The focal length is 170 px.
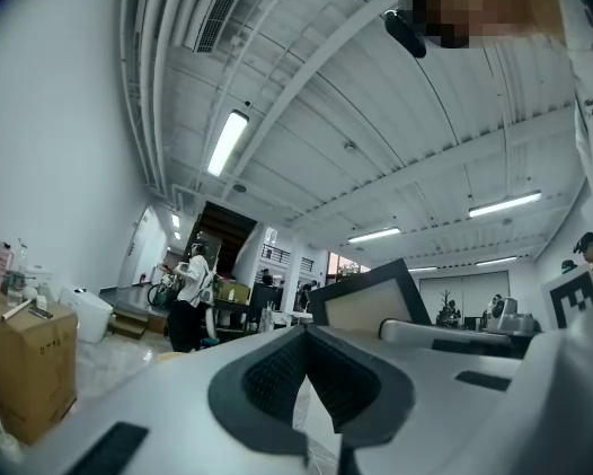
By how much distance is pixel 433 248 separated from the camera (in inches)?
154.03

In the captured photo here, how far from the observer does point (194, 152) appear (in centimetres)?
231.6

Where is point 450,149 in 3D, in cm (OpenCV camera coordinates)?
(170.1, -101.0, 140.1)

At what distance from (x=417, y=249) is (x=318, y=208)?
3235 millimetres

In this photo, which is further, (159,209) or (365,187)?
(159,209)

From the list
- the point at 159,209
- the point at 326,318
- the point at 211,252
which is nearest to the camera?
the point at 326,318

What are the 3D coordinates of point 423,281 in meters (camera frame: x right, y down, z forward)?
(4.664, 1.583, 5.294)

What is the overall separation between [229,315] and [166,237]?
14.486ft

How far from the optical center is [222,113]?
165.9 centimetres

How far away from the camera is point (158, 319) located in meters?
2.19

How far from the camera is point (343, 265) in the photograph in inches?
219.60

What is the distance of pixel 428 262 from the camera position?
176.42 inches

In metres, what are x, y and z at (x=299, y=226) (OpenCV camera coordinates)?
(0.062, -0.252, 3.782)

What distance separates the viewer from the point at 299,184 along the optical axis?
2.71m

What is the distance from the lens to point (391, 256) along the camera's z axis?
5.06m

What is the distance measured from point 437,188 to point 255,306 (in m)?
3.89

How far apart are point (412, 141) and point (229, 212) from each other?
3632 mm

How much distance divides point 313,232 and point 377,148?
2819mm

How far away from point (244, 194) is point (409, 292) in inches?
136.18

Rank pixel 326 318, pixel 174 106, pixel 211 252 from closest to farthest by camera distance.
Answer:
pixel 326 318 < pixel 174 106 < pixel 211 252

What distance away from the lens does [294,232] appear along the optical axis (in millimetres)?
4153

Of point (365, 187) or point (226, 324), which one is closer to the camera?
point (365, 187)
